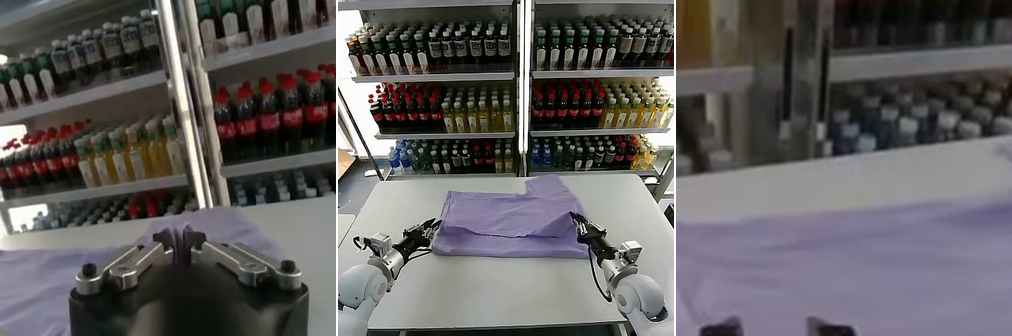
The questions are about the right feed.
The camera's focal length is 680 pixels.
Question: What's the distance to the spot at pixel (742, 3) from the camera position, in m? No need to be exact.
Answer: approximately 1.02 metres

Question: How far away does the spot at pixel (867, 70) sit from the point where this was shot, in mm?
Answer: approximately 1132 millimetres

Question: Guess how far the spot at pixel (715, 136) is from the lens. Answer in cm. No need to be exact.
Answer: approximately 115 centimetres

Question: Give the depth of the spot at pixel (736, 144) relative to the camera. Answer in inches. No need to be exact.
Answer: approximately 46 inches

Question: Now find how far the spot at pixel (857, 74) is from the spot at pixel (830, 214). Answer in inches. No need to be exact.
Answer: approximately 27 inches

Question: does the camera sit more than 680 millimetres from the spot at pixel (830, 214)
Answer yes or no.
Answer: no

